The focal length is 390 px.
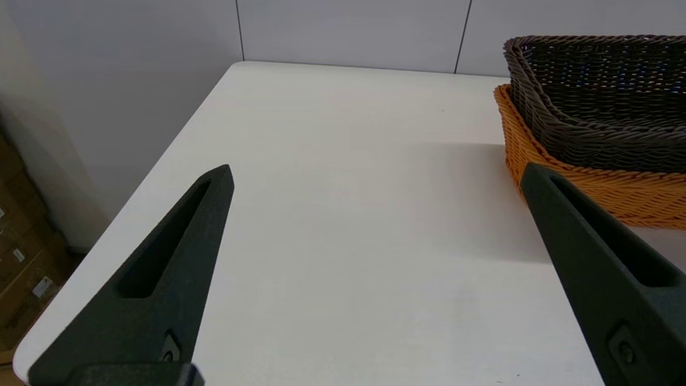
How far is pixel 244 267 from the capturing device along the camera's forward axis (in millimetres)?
346

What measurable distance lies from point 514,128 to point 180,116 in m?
0.676

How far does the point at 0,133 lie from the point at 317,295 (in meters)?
1.000

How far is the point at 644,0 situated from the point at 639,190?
1.581ft

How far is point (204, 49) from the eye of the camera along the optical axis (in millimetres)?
715

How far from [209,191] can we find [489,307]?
0.291m

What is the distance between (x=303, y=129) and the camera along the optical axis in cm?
53.5

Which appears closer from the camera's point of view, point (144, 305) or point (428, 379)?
point (144, 305)

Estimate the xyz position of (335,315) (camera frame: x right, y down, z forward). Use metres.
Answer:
(-0.006, 0.100, 0.314)

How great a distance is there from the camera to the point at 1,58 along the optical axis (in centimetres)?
79.3

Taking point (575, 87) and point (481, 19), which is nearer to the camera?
point (575, 87)

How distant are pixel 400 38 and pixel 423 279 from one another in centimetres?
49.2

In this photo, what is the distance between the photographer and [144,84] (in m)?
0.771

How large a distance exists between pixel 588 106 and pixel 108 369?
0.572 metres

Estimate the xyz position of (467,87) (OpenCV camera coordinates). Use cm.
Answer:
(22.2, -18.9, 67.5)

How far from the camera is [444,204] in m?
0.426

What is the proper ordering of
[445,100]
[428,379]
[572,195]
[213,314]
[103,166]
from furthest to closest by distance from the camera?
[103,166] > [445,100] > [213,314] > [428,379] > [572,195]

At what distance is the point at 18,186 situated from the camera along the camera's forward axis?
97.6cm

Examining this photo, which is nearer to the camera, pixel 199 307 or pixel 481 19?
pixel 199 307

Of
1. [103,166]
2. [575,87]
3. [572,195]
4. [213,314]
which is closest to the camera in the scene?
[572,195]

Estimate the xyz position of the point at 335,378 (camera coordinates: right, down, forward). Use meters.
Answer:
(-0.005, 0.133, 0.274)

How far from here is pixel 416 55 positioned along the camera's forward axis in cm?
70.2

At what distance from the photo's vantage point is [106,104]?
807 mm
